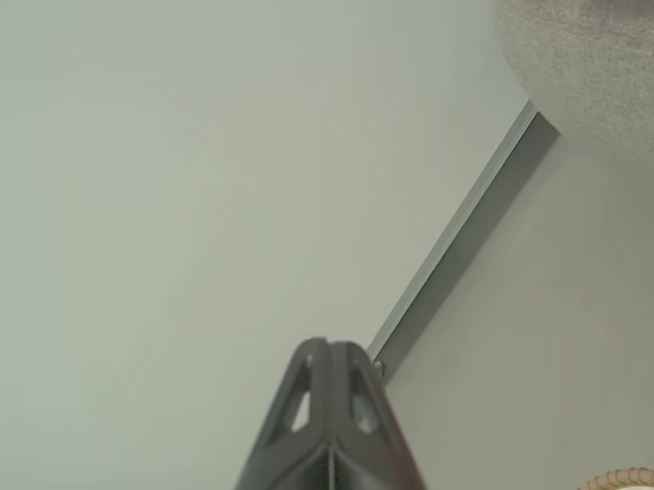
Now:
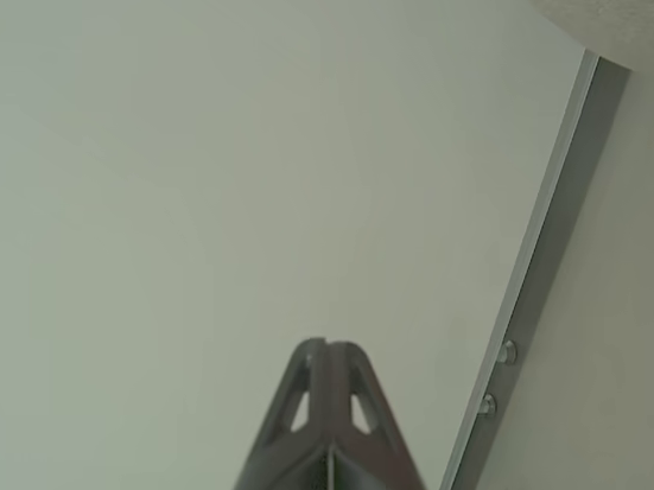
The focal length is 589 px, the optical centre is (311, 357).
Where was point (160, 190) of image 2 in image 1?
[76, 108]
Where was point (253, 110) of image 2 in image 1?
[199, 59]
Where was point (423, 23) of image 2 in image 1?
[387, 34]
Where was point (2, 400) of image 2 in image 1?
out of view
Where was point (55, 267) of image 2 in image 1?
out of view
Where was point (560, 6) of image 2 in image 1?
[528, 57]
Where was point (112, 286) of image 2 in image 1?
out of view
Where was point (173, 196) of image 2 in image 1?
[89, 119]
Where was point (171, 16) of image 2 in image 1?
out of view
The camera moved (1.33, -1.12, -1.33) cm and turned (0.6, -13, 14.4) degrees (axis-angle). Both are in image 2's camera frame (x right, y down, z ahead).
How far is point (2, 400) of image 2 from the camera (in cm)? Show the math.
Same point in image 1: out of view, so can't triangulate
Estimated depth ~ 78.5 cm
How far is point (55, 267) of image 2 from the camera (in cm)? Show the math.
Same point in image 1: out of view, so can't triangulate
Estimated depth ~ 70.0 cm
